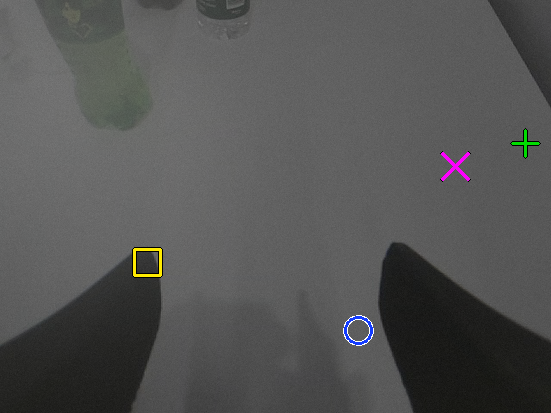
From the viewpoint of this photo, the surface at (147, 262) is 4.3 in away.
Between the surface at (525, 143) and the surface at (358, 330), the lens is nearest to the surface at (358, 330).
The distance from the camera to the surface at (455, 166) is 13.9 in.
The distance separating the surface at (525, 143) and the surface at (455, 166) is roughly 2.8 in.
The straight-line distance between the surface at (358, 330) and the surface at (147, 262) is 7.9 in.
